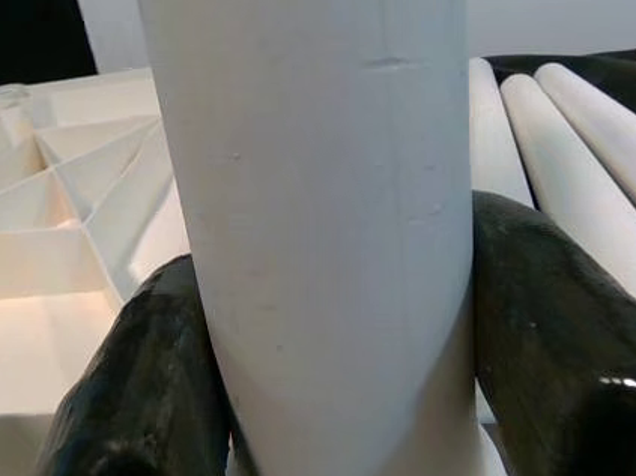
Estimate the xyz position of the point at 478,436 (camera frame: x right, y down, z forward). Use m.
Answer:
(0.022, 0.028, 0.089)

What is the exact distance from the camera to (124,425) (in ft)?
0.195

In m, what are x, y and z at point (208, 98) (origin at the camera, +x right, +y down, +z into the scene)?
(-0.011, -0.014, 0.059)

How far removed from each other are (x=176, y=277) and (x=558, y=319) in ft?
0.144

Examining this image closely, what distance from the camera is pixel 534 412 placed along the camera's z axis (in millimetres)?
67

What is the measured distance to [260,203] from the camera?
0.062m

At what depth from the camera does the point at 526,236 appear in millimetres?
74

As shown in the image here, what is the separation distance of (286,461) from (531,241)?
0.040m

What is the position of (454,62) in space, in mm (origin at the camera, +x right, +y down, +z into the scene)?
(15, -19, 64)

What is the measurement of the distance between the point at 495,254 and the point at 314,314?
23 mm

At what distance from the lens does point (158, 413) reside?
0.061 m

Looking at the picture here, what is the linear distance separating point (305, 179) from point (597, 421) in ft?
0.119

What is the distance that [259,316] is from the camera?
0.225ft

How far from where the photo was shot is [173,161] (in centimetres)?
6.7

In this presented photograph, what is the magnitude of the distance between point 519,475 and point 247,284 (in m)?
0.038

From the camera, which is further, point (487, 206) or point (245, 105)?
point (487, 206)

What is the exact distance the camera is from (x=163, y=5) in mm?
57

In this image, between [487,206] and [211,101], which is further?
[487,206]

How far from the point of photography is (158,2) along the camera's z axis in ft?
0.189
